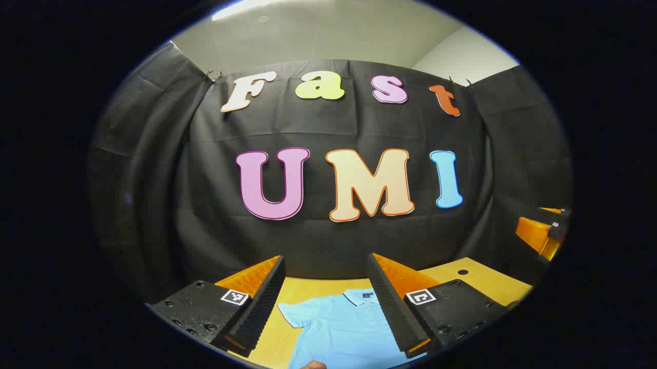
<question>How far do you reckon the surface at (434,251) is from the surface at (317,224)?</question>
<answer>52.9 centimeters</answer>
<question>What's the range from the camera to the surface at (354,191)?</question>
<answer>59.5 centimeters</answer>
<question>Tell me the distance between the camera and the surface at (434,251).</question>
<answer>55.6 centimeters</answer>
